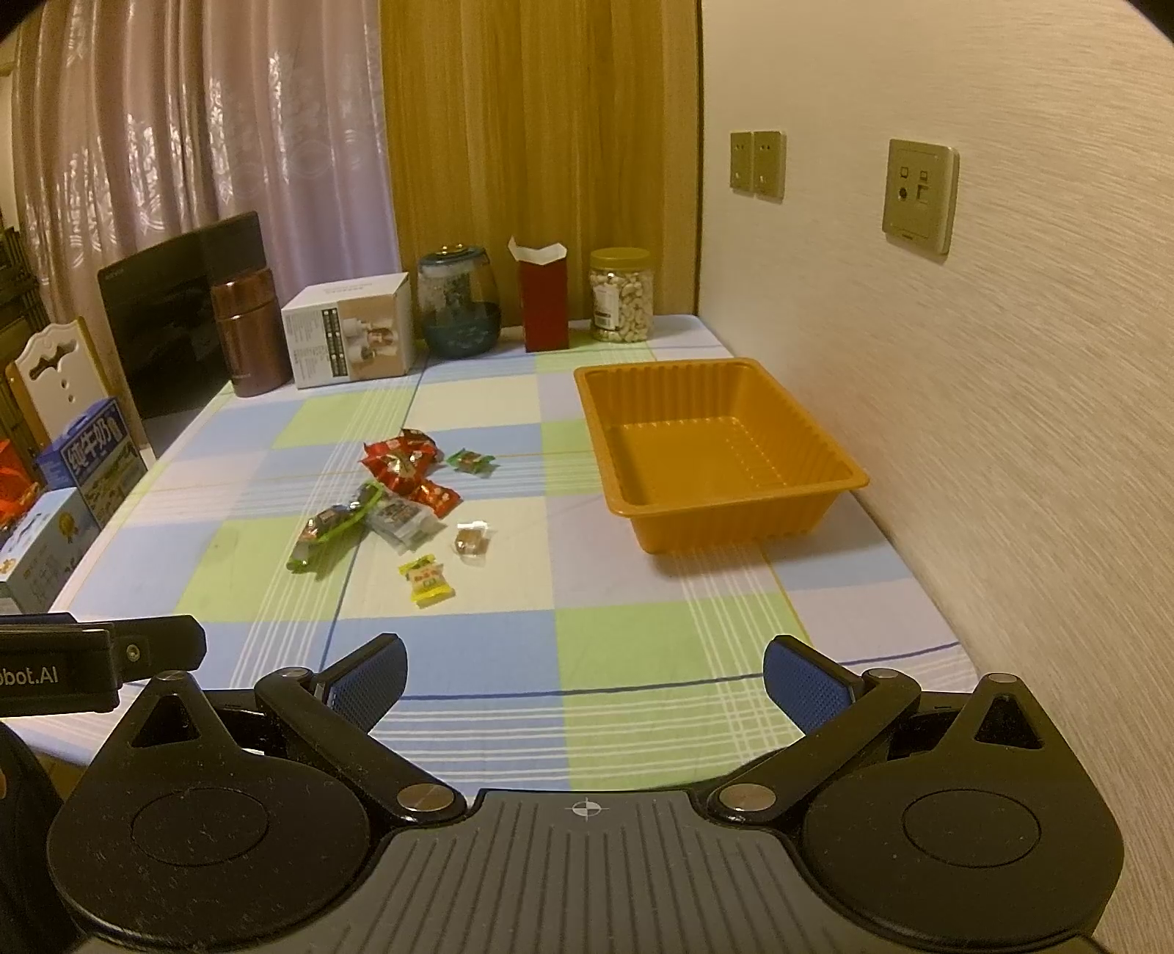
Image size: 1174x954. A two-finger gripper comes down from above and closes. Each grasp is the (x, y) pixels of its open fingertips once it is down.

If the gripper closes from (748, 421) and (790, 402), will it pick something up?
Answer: No

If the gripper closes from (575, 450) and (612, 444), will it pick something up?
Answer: Yes

